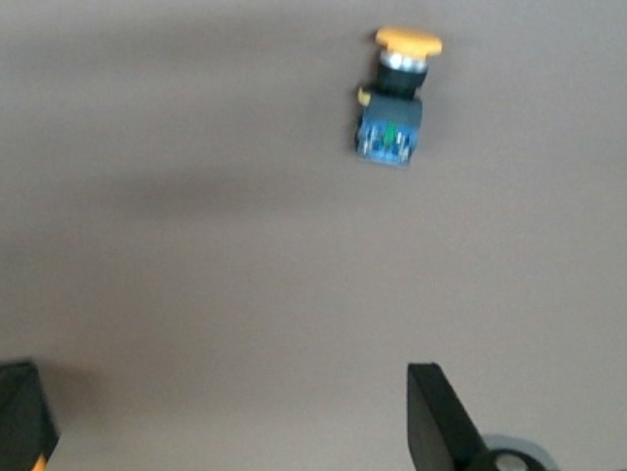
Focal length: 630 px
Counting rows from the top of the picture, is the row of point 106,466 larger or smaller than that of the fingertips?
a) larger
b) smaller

a) larger

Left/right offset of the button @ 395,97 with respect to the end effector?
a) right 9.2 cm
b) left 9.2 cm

a) right 9.2 cm

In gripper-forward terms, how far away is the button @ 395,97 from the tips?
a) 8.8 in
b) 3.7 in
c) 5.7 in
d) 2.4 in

a) 8.8 in

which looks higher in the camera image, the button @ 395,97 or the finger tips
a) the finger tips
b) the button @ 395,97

b) the button @ 395,97

